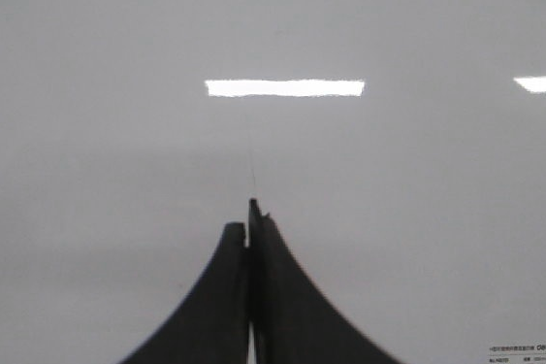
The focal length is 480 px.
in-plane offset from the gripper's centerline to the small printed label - right: 17.4 cm, down: 17.7 cm
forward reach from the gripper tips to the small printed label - 14.2 cm
